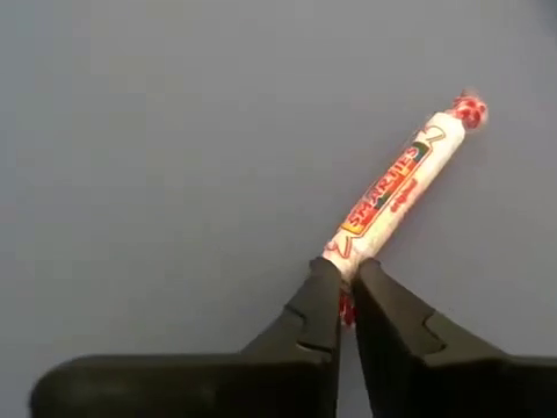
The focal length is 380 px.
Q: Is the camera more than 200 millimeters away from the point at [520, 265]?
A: No
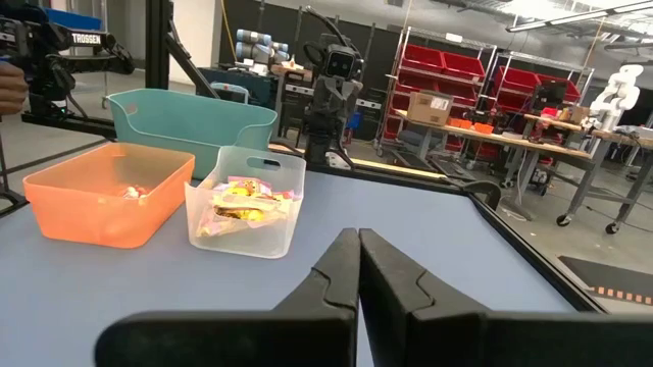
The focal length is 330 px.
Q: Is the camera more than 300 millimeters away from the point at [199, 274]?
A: Yes
